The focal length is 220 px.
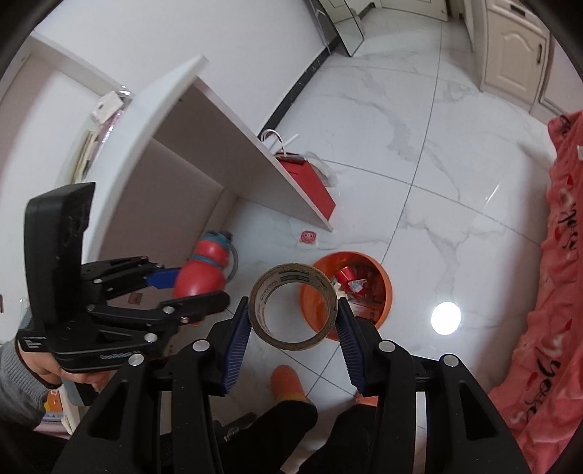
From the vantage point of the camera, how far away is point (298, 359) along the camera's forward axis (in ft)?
2.53

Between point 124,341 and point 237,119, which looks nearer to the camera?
point 124,341

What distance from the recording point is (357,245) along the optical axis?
2.605 ft

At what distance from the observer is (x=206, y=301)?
0.496 feet

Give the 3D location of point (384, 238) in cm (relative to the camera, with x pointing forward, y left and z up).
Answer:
(75.5, -33.6, 3.0)

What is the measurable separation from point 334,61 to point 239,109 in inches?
34.09

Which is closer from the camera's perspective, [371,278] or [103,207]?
[103,207]

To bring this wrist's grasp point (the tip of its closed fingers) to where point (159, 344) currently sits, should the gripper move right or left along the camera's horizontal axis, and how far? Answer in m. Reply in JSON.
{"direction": "left", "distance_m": 0.075}

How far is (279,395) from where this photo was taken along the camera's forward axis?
68.6cm

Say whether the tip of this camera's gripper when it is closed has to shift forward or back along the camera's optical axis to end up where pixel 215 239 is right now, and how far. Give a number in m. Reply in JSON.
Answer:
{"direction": "forward", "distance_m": 0.054}

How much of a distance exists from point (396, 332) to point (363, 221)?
41.6 centimetres

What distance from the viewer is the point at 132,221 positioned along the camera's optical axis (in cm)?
72.5

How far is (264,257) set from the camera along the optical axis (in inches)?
37.41

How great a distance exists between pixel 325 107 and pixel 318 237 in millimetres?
747

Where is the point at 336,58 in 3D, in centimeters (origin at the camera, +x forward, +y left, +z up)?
(115.0, -32.2, 133.9)

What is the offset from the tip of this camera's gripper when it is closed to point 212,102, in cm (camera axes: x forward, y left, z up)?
(15.1, 12.1, 26.1)

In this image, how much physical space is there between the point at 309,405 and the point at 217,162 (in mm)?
858

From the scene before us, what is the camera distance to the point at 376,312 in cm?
63.3

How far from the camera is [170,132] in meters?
0.50

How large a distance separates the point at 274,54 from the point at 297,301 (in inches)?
49.62

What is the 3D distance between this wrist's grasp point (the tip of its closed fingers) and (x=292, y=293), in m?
0.74

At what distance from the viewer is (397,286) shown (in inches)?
27.31

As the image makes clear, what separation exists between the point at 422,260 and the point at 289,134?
35.00 inches

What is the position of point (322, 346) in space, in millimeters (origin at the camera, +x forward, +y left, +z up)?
(749, -114, -359)

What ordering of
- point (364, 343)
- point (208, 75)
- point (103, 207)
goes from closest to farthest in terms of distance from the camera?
point (364, 343) < point (103, 207) < point (208, 75)

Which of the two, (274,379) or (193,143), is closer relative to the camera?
(193,143)

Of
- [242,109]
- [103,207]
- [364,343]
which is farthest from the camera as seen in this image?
[242,109]
